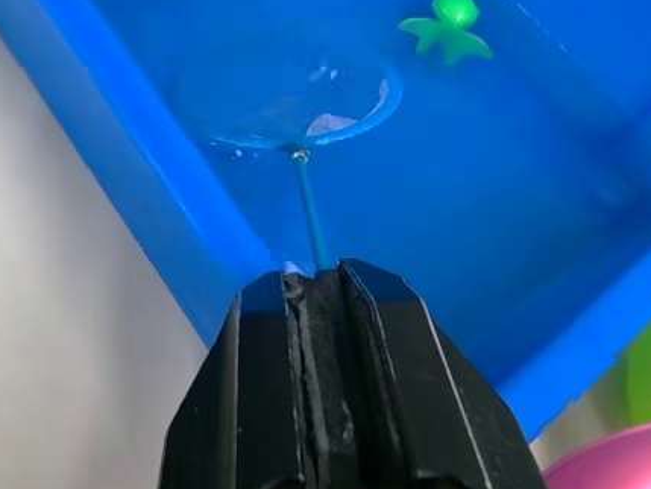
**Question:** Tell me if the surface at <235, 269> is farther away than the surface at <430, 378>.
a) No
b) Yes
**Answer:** b

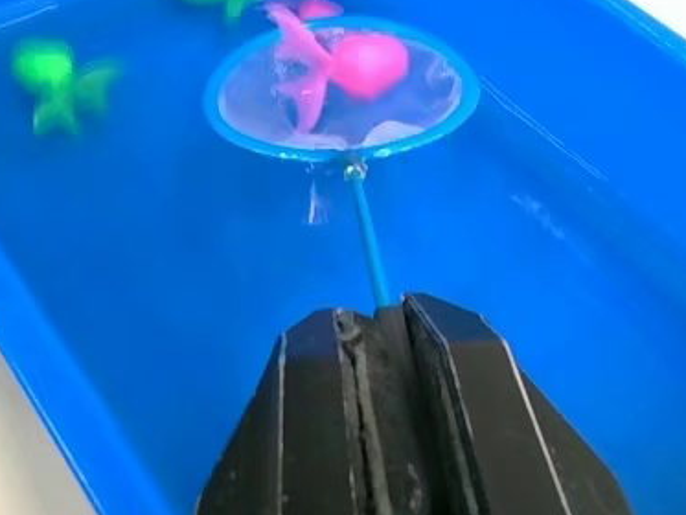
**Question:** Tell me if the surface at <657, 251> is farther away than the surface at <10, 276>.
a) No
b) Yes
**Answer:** b

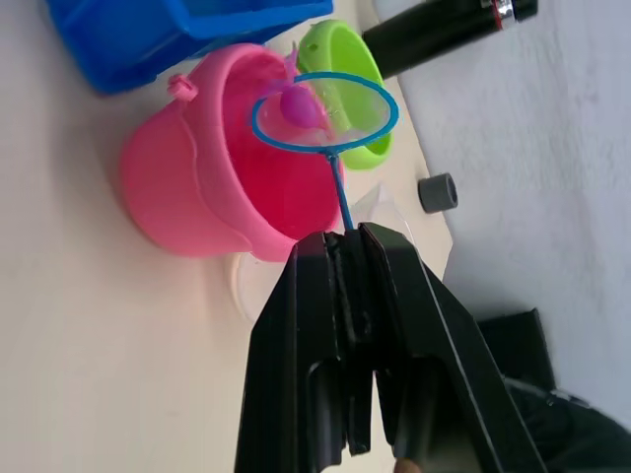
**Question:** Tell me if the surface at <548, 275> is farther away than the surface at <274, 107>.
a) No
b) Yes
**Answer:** b

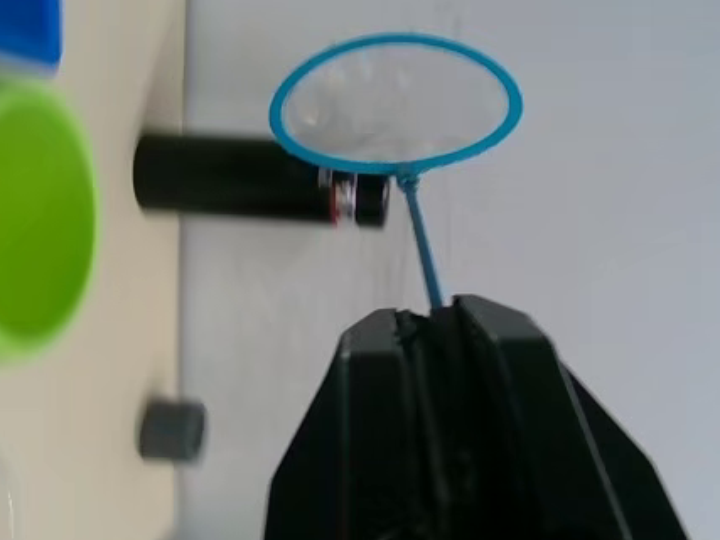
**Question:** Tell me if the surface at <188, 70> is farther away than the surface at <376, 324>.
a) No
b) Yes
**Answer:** b

